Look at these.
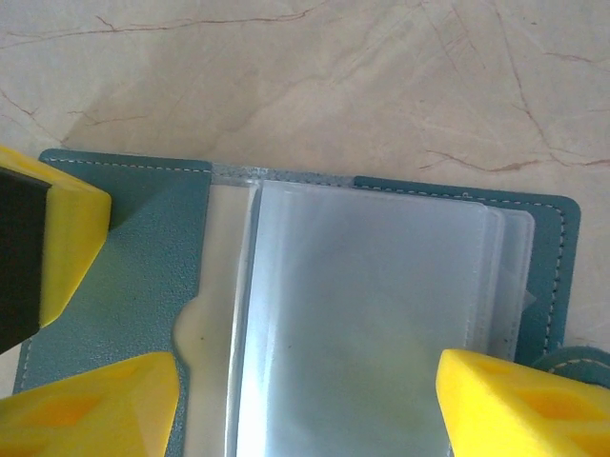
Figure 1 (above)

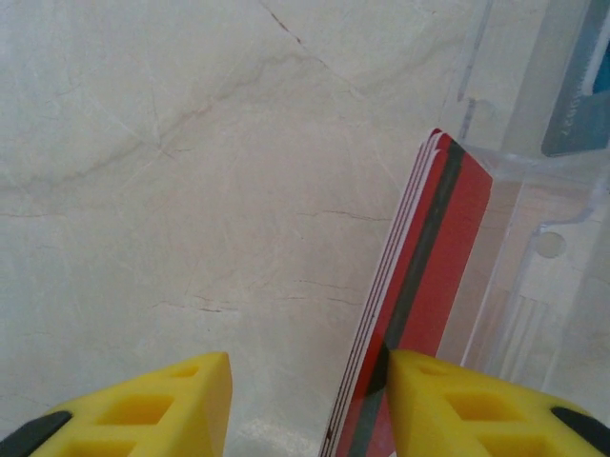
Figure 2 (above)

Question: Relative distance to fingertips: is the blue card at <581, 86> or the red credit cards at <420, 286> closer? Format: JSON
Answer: {"estimate": "red credit cards"}

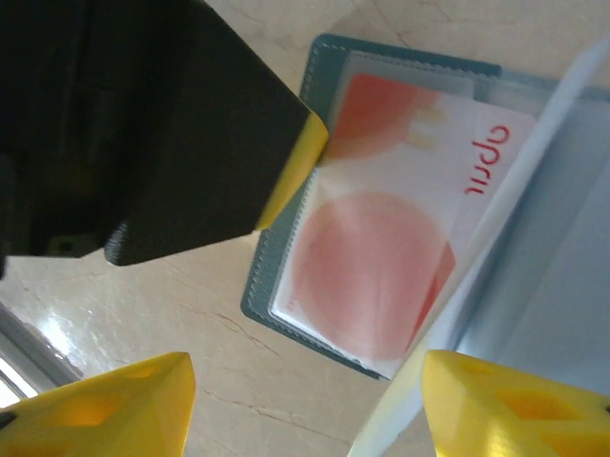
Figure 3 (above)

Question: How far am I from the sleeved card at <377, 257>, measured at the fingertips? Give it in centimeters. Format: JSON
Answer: {"estimate_cm": 5.0}

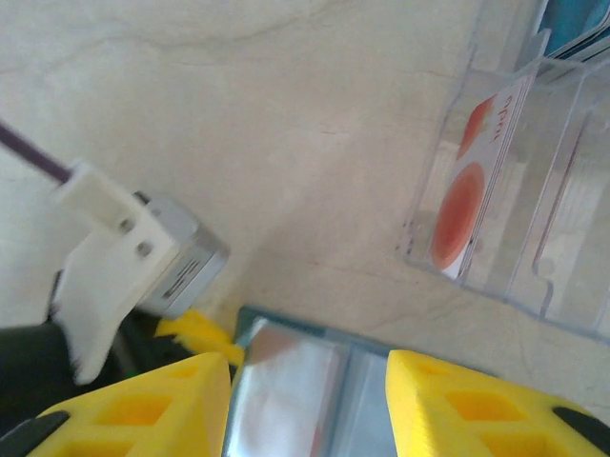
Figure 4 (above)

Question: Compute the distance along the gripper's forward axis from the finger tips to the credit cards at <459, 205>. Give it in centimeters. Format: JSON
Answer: {"estimate_cm": 10.0}

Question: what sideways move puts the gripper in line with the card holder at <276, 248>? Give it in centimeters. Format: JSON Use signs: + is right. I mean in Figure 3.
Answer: {"right_cm": -1.1}

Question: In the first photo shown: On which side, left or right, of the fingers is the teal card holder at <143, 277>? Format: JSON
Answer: {"estimate": "left"}

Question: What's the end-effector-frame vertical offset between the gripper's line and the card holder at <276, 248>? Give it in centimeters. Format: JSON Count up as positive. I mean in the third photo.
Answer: {"up_cm": 0.3}

